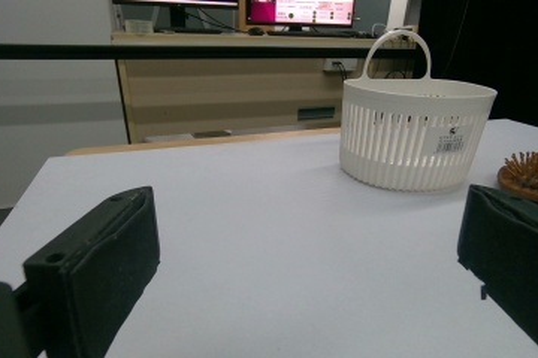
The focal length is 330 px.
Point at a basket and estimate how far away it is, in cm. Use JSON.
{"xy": [413, 120], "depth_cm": 30.4}
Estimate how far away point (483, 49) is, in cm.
138.8
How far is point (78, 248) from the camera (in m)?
0.060
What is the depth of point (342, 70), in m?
1.614
